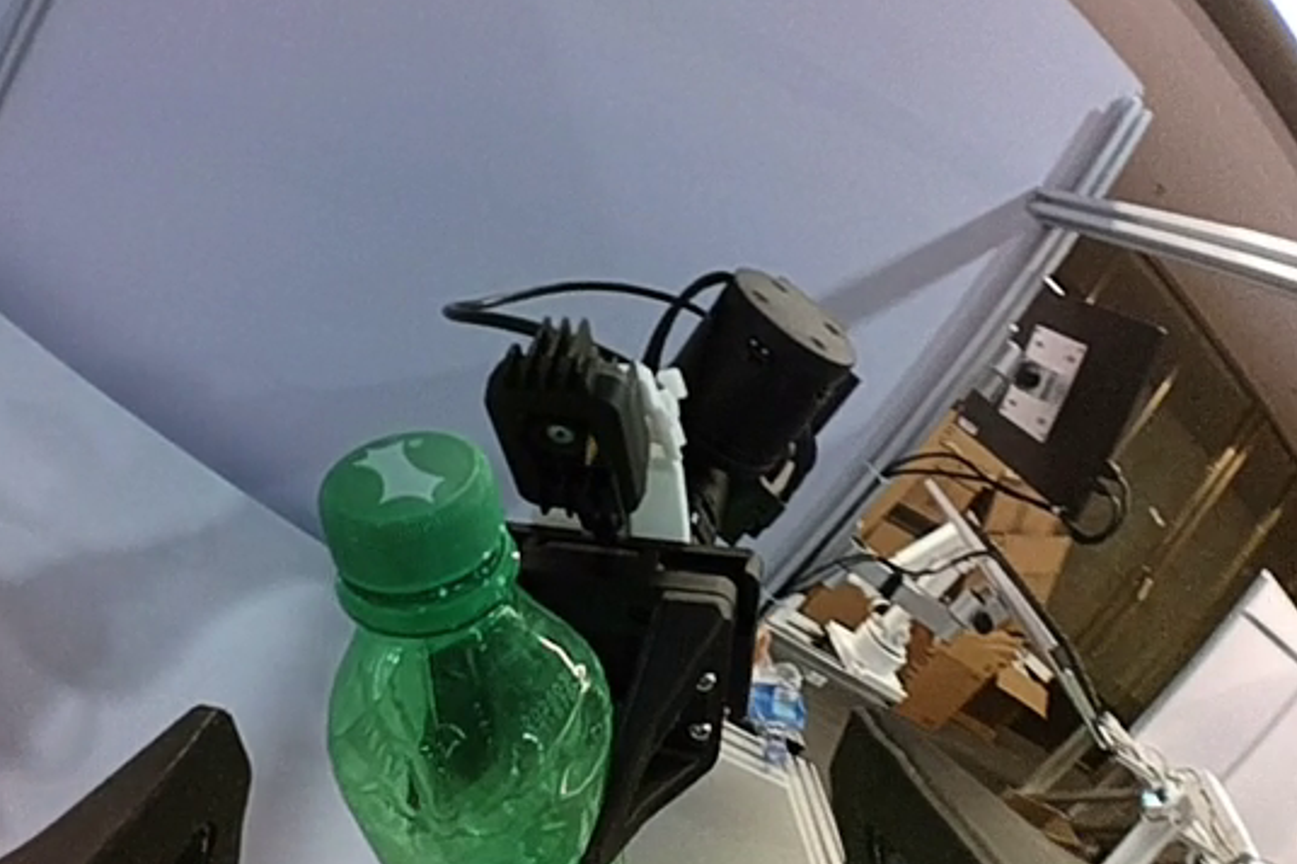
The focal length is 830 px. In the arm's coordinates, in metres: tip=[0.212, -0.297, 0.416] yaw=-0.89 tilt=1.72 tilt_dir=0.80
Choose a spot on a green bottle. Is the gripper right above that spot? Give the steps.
Green bottle: at (470, 724)
Spot straight below the gripper: below the image
Offset right in the image ~ 0.004 m
Offset up in the image ~ 0.033 m
Image right, in the arm's axes = (cos(yaw), sin(yaw)) = (cos(-0.89), sin(-0.89)) = (0.629, -0.777)
Image up, in the arm's axes = (-sin(yaw), cos(yaw)) = (0.777, 0.629)
Move = offset right * image right + offset up * image up = 0.004 * (0.629, -0.777) + 0.033 * (0.777, 0.629) = (0.028, 0.018) m
Goal = tip + move = (0.212, -0.297) + (0.028, 0.018) = (0.240, -0.279) m
Length of the move = sqrt(0.028**2 + 0.018**2) = 0.033 m
Lined up (within 0.02 m)? 0.033 >= 0.02, so no
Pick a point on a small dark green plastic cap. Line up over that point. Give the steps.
Small dark green plastic cap: at (422, 543)
Spot straight below the gripper: below the image
Offset right in the image ~ -0.023 m
Offset up in the image ~ 0.032 m
Image right, in the arm's axes = (cos(yaw), sin(yaw)) = (cos(-0.89), sin(-0.89)) = (0.629, -0.777)
Image up, in the arm's axes = (-sin(yaw), cos(yaw)) = (0.777, 0.629)
Move = offset right * image right + offset up * image up = -0.023 * (0.629, -0.777) + 0.032 * (0.777, 0.629) = (0.010, 0.038) m
Goal = tip + move = (0.212, -0.297) + (0.010, 0.038) = (0.222, -0.259) m
Length of the move = sqrt(0.010**2 + 0.038**2) = 0.039 m
Lined up to begin with (within 0.02 m)? 0.039 >= 0.02, so no
